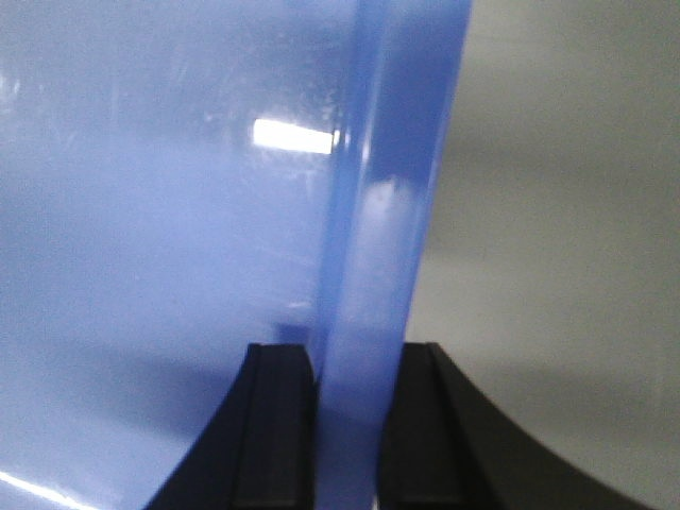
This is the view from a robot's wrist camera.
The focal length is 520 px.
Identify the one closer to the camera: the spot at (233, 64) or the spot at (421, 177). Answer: The spot at (421, 177)
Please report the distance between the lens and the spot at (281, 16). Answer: 129mm
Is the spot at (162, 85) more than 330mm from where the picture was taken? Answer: No
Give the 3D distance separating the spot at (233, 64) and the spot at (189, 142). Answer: 23mm
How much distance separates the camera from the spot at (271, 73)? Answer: 130mm
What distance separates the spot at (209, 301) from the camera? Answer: 143mm
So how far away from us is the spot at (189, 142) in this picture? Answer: 136mm
